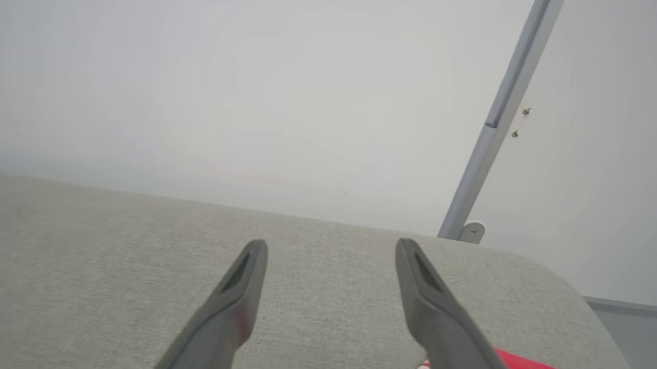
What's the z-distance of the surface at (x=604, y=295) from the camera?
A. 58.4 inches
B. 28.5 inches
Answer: B
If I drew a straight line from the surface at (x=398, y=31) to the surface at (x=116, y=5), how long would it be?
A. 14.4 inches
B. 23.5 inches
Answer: A
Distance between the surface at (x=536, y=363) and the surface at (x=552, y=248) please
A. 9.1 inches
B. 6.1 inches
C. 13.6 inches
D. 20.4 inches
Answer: D
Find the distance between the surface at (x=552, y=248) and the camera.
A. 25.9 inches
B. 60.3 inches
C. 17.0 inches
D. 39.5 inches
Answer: A
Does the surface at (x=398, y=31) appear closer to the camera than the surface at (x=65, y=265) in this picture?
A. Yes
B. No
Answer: B
